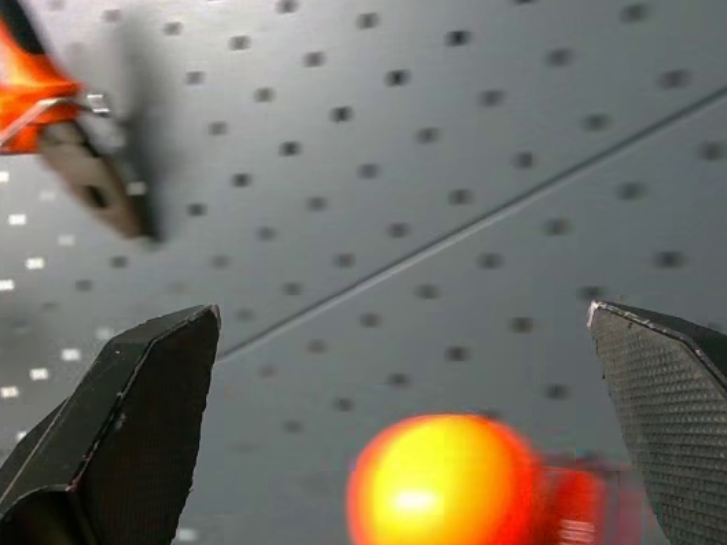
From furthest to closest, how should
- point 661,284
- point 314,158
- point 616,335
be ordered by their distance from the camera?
point 314,158, point 661,284, point 616,335

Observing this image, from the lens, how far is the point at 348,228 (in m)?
0.234

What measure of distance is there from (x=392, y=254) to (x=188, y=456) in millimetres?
152

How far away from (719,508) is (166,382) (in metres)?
0.076

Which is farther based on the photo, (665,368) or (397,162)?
(397,162)

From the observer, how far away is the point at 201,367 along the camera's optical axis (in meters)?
0.093

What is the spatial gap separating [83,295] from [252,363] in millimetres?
104

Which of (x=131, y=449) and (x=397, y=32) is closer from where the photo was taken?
(x=131, y=449)

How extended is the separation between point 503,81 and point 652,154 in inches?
2.39

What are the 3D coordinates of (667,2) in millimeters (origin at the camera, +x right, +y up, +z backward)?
(106, 95, -188)

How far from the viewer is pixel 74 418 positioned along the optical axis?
0.064 metres

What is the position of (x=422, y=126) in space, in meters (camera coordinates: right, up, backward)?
(0.024, 0.060, -0.222)

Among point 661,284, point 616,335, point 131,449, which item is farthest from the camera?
point 661,284

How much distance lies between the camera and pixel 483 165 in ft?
0.702

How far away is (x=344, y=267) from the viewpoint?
236mm

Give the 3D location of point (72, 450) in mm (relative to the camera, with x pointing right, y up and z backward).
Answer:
(-33, -20, -60)

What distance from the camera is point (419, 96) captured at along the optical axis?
22.2 centimetres

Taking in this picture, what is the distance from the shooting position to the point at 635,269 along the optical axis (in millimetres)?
195

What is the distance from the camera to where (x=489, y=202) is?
213 millimetres

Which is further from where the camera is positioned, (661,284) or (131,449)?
(661,284)

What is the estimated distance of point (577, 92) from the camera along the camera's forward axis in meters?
0.201

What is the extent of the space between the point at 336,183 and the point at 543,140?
0.086m

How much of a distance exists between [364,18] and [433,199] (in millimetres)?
83
